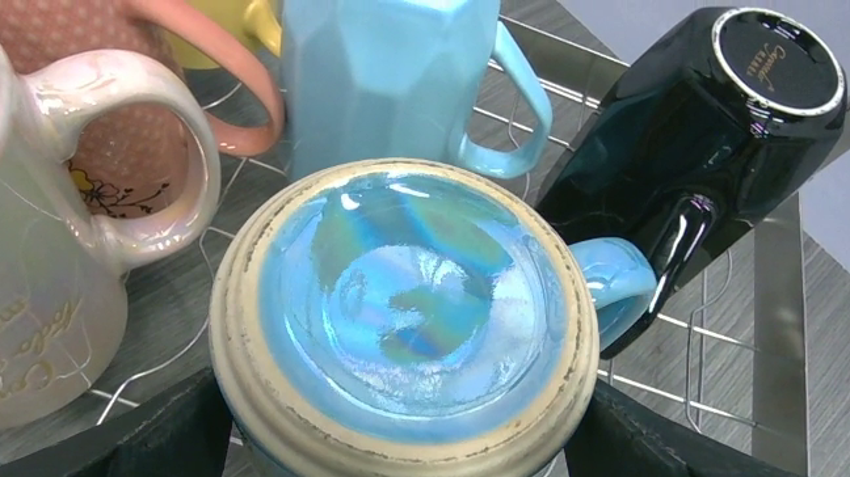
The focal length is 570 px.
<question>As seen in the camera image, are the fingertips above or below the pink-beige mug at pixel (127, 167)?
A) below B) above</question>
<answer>A</answer>
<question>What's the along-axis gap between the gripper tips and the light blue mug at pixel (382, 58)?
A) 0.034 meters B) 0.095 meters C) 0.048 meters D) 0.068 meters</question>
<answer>B</answer>
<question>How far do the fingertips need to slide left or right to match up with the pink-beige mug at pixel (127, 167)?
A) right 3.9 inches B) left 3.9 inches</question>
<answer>B</answer>
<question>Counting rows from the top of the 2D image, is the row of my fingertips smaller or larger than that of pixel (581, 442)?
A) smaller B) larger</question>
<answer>A</answer>
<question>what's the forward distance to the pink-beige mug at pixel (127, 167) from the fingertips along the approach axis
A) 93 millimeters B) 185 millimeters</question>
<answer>A</answer>
